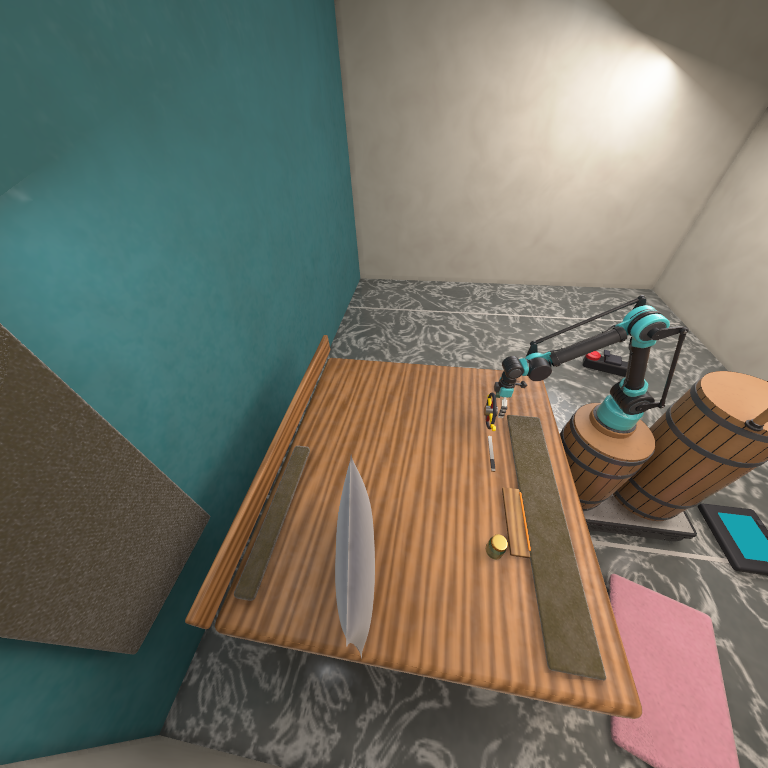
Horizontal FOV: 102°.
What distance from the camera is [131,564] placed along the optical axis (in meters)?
1.053

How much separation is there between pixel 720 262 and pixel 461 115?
2.934 metres

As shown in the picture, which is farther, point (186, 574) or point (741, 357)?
point (741, 357)

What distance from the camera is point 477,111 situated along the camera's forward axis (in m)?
2.994

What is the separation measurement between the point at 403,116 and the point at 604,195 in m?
2.297

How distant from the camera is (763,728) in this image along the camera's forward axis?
1.320m

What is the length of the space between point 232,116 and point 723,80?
4033 millimetres

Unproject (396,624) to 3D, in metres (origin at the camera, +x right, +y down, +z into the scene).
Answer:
(0.043, 0.834, 1.061)

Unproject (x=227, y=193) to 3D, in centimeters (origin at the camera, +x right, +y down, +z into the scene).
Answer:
(-77.6, -94.5, 151.9)

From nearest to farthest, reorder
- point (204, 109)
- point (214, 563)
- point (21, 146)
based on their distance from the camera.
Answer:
1. point (21, 146)
2. point (214, 563)
3. point (204, 109)

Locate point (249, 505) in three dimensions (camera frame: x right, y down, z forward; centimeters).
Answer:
(-53.2, 48.0, 121.0)

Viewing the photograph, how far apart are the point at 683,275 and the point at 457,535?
4.194 meters

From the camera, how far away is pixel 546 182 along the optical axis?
10.849 ft

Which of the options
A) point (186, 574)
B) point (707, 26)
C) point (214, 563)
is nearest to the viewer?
point (214, 563)

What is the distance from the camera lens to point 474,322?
3.540 m

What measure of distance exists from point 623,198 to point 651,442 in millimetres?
3188

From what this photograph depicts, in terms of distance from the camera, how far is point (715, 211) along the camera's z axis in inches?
122.54

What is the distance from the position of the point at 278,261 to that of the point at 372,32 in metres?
2.483

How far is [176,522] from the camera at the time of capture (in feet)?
4.059

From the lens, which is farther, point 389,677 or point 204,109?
point 389,677

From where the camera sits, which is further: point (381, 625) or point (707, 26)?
point (707, 26)

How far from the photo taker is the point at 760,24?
2.398 metres

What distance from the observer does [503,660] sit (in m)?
0.987
